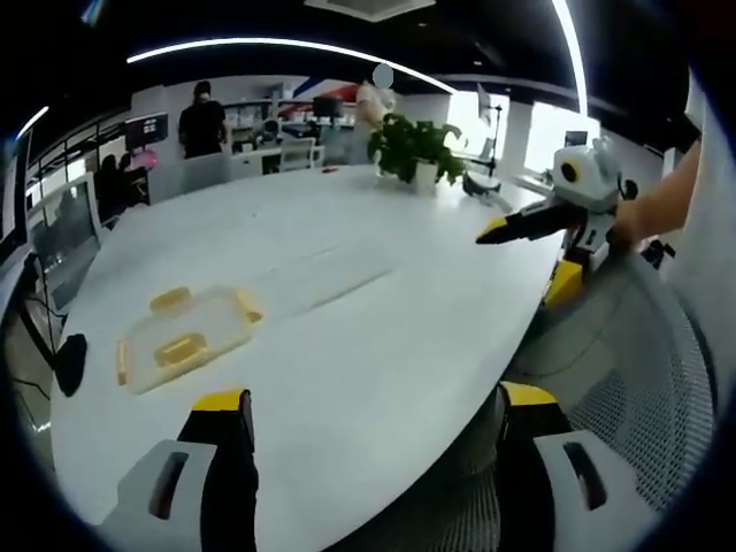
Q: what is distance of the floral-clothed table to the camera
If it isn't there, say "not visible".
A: not visible
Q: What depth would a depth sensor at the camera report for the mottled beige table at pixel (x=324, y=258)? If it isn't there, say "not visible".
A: not visible
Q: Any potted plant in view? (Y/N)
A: Y
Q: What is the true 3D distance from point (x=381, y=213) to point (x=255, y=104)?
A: about 499.0 cm
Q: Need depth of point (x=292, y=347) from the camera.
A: about 23.2 cm
